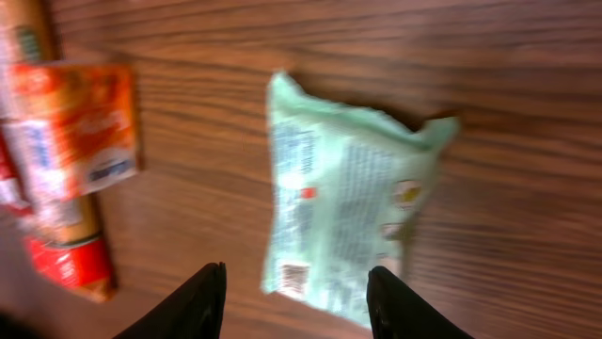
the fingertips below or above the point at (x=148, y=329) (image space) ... Above
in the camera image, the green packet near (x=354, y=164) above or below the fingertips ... Above
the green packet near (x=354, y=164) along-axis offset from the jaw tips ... 5 cm
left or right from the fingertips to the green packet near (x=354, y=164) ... Right
